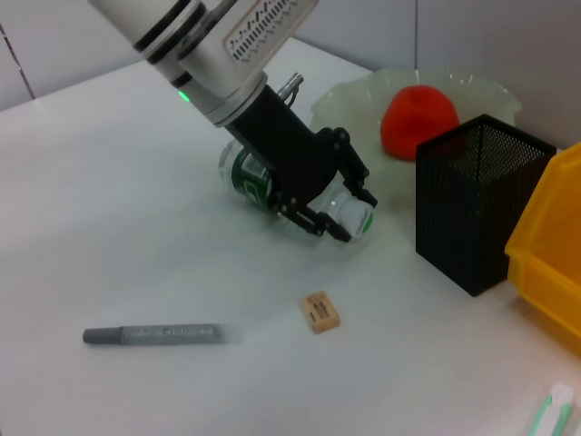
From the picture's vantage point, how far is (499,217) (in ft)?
1.33

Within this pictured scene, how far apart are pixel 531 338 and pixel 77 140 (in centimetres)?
60.6

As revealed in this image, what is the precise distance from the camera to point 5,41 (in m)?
0.82

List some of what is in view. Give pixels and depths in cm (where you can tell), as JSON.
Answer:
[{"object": "pale fruit plate", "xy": [363, 92], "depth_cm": 65.4}, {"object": "yellow bin", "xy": [554, 263]}]

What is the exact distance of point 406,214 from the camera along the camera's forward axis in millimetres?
539

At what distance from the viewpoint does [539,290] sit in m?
0.39

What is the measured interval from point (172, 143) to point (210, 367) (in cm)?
36.6

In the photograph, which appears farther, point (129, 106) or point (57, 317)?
point (129, 106)

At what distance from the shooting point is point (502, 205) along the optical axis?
40.0cm

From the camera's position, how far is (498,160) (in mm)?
451

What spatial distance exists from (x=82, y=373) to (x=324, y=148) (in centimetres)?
26.2

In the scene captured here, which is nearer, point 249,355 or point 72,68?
point 249,355

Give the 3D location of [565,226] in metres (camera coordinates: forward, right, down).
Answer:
(0.406, 0.196, 0.005)

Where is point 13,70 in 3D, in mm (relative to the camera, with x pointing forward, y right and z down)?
(843, -430, -226)

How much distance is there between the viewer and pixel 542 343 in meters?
0.41

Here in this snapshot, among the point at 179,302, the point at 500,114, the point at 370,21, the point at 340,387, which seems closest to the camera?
the point at 340,387

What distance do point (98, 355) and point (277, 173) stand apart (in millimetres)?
206

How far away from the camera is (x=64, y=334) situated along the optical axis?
0.47 meters
